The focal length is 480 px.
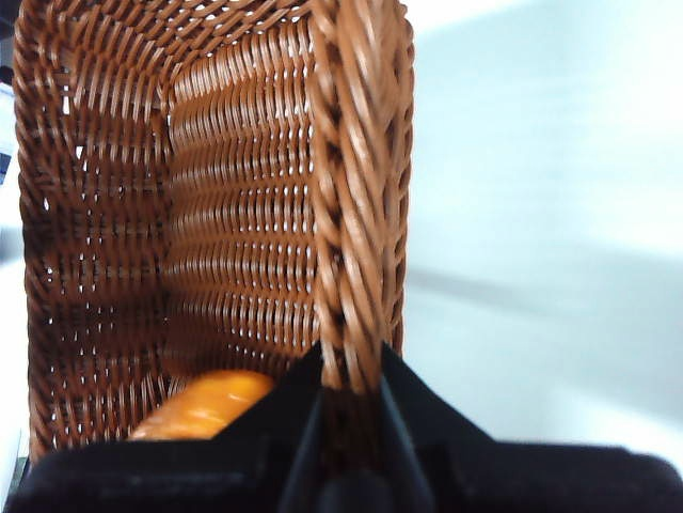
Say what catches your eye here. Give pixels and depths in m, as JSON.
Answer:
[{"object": "woven floor", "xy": [117, 374], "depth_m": 0.224}]

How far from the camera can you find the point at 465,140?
287mm

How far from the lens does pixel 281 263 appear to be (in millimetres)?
192

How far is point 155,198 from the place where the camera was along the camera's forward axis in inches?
9.43

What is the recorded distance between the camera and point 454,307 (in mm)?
268

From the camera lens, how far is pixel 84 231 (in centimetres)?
21.7

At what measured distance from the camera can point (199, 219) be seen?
0.23 m

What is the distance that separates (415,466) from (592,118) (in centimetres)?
22.9

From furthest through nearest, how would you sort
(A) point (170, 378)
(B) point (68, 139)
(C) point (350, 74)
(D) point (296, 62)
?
1. (A) point (170, 378)
2. (B) point (68, 139)
3. (D) point (296, 62)
4. (C) point (350, 74)

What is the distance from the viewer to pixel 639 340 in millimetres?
211

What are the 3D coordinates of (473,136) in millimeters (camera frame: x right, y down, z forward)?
(73, -70, 285)

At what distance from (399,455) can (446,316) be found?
0.19 m

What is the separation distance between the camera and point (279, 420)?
0.09m

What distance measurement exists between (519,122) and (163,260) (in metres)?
0.20

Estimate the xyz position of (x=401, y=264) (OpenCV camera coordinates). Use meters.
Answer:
(0.014, 0.003, 0.132)

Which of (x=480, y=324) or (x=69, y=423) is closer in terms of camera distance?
(x=69, y=423)

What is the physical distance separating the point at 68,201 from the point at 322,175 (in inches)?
6.33

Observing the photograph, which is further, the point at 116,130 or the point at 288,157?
the point at 116,130
